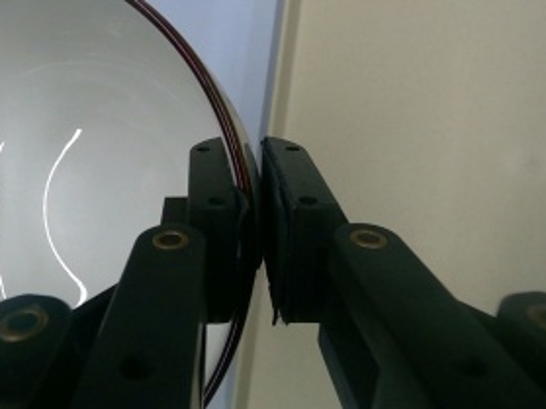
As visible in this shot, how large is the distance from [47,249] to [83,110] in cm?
5.6

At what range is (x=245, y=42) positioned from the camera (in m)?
0.25

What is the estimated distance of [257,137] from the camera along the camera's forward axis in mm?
248

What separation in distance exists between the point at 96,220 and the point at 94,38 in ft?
0.21

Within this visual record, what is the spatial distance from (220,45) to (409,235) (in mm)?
152

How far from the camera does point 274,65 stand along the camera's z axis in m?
0.25

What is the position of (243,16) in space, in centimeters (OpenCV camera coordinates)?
(-1.8, -11.1, 24.7)

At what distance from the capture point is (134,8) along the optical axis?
0.340 ft

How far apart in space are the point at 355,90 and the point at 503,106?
0.244ft

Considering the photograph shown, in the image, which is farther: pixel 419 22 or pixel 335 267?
pixel 419 22

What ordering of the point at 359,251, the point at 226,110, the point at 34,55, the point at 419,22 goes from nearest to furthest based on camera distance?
the point at 359,251 → the point at 226,110 → the point at 34,55 → the point at 419,22

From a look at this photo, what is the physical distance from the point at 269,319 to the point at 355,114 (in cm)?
12.6

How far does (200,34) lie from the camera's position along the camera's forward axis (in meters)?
0.25

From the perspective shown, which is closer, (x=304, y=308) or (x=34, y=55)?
(x=304, y=308)

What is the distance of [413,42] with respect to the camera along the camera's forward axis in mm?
236

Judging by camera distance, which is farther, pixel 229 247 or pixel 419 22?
pixel 419 22

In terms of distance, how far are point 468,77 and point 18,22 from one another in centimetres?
21.3

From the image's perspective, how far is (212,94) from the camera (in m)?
0.10

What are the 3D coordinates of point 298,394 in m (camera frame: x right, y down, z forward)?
(0.013, 0.108, 0.247)

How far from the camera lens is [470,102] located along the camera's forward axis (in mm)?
234

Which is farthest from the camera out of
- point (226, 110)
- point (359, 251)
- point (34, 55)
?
point (34, 55)

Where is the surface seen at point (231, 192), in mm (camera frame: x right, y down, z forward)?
(-9, -2, 88)

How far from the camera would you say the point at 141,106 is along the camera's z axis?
130mm
